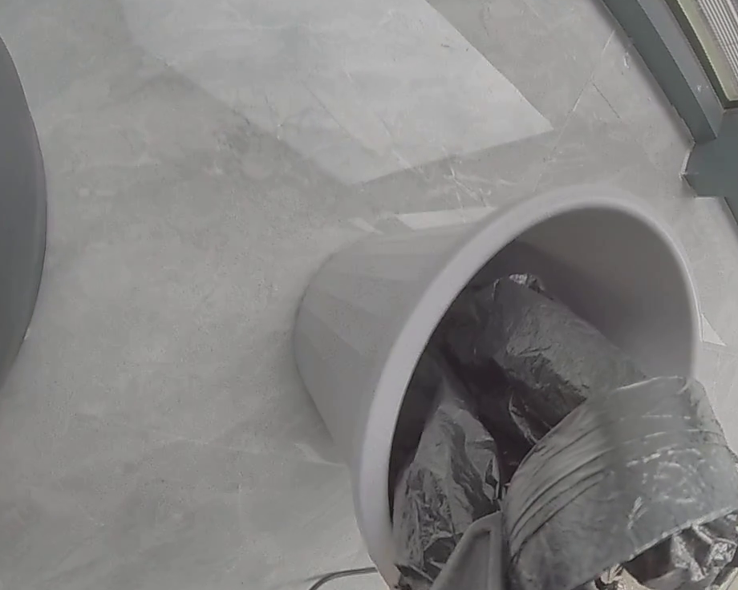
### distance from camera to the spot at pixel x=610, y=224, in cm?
17.9 centimetres

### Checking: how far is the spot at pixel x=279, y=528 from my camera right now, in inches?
14.6 inches

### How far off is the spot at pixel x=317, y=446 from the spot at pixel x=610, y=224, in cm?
30.9 centimetres

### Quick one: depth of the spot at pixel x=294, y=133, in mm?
336 millimetres

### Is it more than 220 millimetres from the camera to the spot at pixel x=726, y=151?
Yes

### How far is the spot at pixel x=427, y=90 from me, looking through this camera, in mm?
369 millimetres

